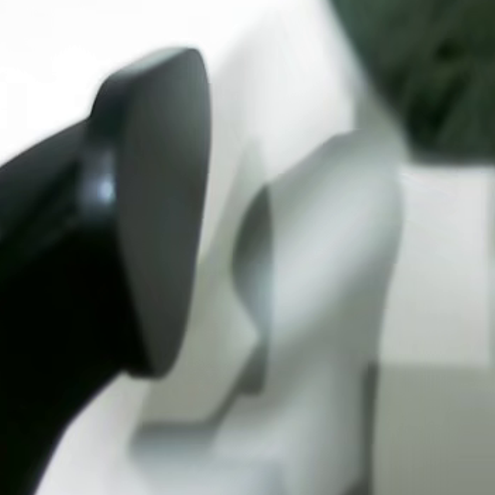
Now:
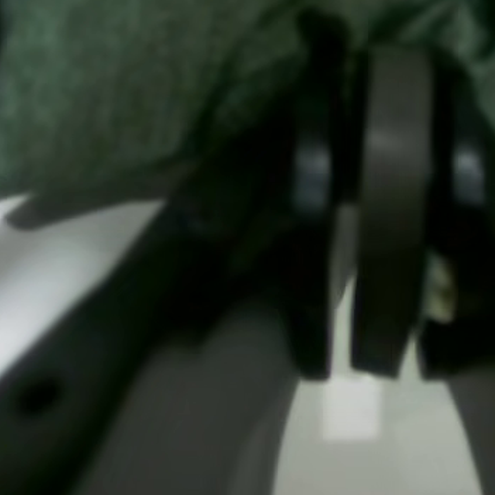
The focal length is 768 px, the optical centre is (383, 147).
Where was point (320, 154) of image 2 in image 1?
moved
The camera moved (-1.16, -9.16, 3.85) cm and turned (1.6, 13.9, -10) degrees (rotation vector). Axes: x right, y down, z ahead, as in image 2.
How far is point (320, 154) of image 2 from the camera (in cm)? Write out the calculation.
In image 1: it moved, so can't triangulate
Depth by eye ≈ 9.4 cm
